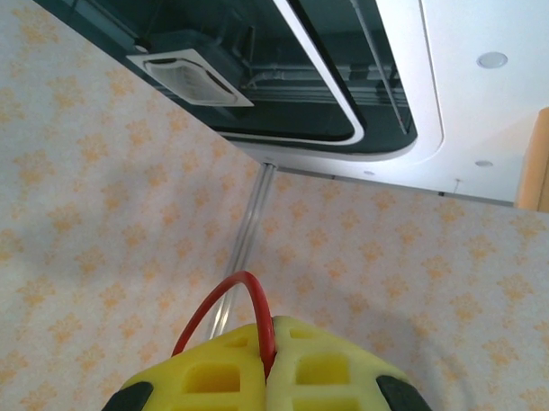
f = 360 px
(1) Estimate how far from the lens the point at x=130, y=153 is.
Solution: That's 65.5 cm.
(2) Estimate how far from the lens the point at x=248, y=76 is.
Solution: That's 343.0 cm.
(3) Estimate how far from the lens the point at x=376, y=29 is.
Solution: That's 216.0 cm.
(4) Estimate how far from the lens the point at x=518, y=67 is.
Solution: That's 193.8 cm.
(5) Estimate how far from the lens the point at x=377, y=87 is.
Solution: That's 289.8 cm.
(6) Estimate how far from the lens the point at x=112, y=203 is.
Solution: That's 64.5 cm.
